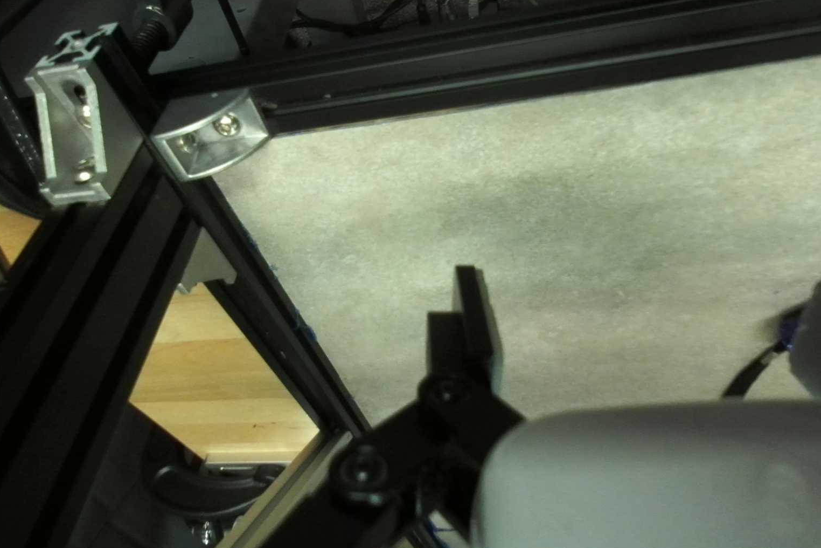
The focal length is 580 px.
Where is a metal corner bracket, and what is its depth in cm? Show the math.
Pixel: (206, 144)
Opposite edges: (160, 152), (258, 107)
Size in the image = √((258 − 160)² + (152 − 107)²) = 108 px
Real size ≈ 3.5 cm
Depth = focal length × real size / size in the image = 580 × 3.5 / 108 = 18.8 cm
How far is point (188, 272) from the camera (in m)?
0.203
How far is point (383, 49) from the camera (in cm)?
18.1
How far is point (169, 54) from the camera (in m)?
0.197
